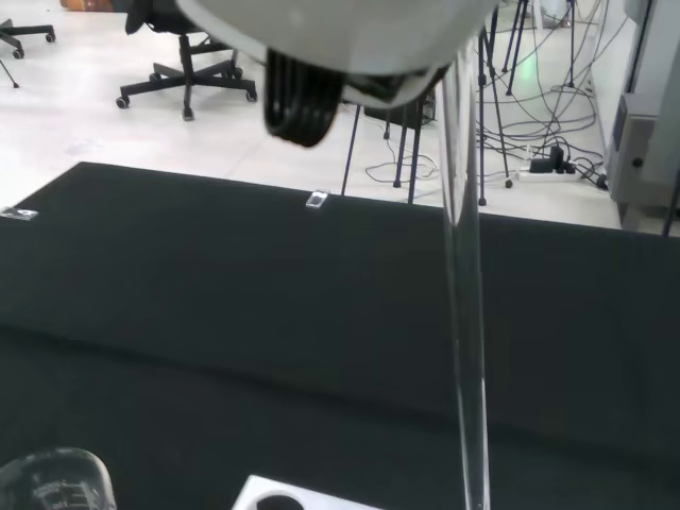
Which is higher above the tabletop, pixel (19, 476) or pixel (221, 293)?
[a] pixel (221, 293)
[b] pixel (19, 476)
[b] pixel (19, 476)
